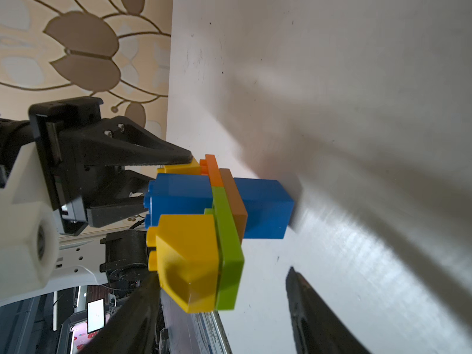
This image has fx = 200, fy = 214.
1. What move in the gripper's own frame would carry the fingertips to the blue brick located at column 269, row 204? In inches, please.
1.4 to the right; 0.5 up; 1.9 forward
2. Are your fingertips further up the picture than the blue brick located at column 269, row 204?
no
